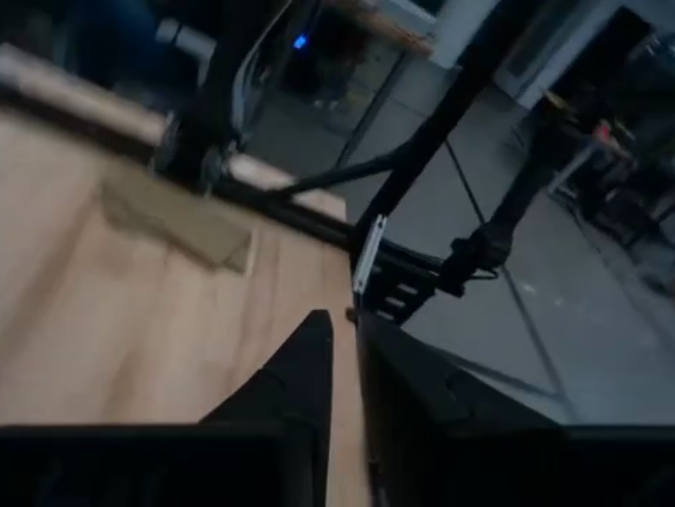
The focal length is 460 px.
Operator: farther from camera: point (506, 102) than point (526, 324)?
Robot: yes
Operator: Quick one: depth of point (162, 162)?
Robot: 0.80 metres
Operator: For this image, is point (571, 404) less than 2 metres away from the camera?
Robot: no
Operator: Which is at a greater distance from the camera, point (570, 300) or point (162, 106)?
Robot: point (570, 300)
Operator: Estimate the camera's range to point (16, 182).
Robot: 0.63 metres
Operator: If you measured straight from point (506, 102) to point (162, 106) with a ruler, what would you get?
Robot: 6.07 metres
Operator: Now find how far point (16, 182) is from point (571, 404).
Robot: 3.02 metres
